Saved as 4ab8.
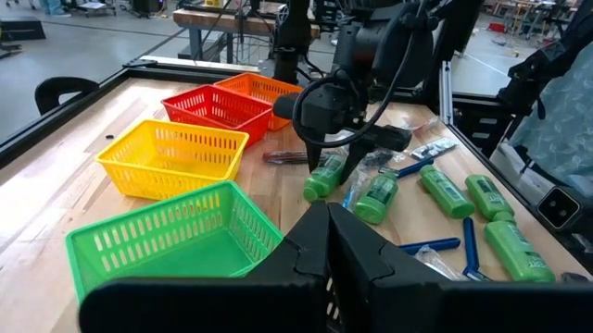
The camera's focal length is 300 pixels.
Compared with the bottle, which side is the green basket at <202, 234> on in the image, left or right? left
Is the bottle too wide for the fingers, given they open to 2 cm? yes
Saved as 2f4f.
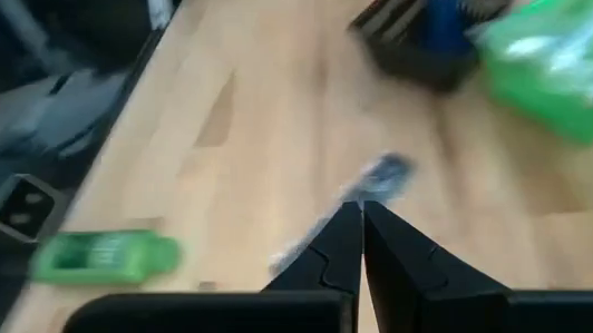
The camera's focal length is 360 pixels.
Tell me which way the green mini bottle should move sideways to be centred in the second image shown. right
